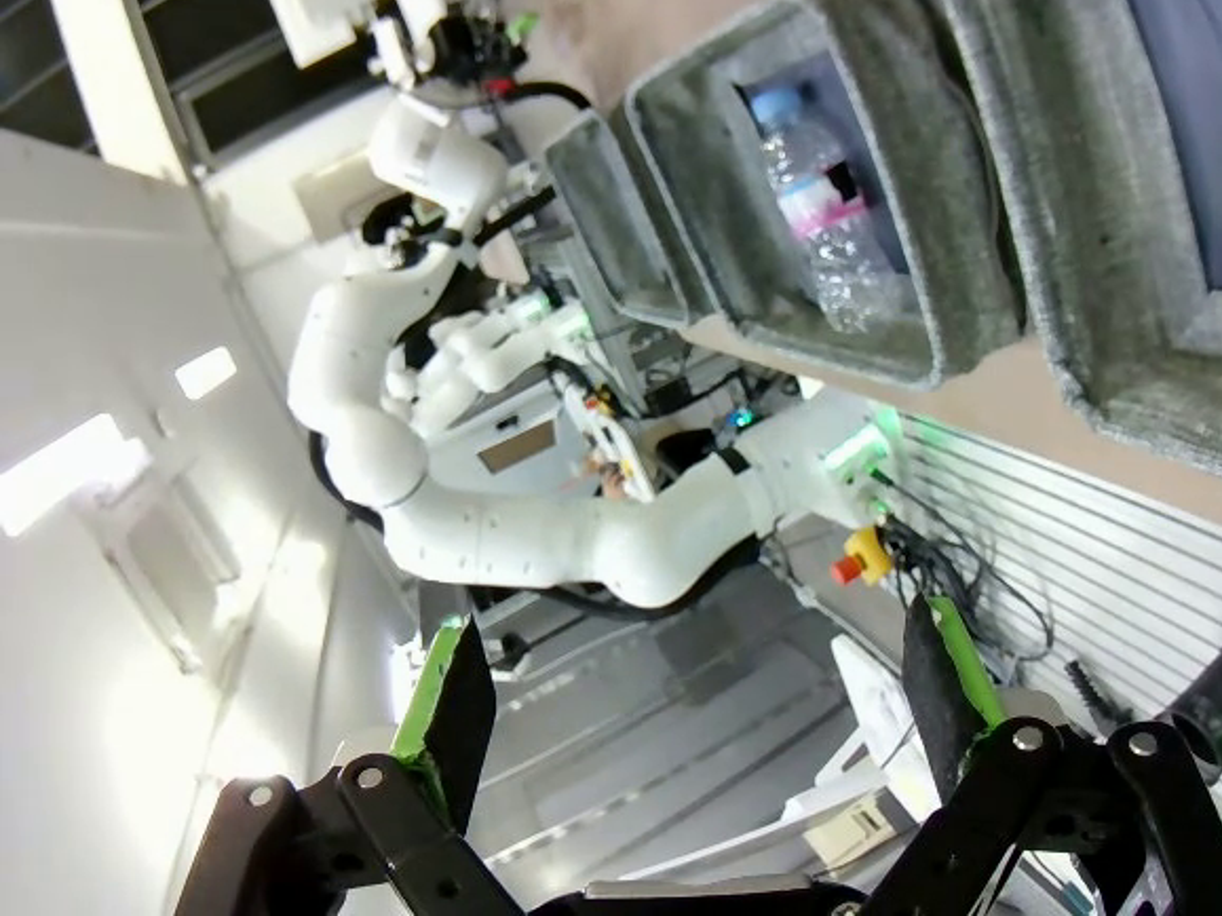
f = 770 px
Is the width of the bottle above 3 cm? True or false?
=> true
Say the depth of the bottle. [cm] Roughly is fine.
=> 48
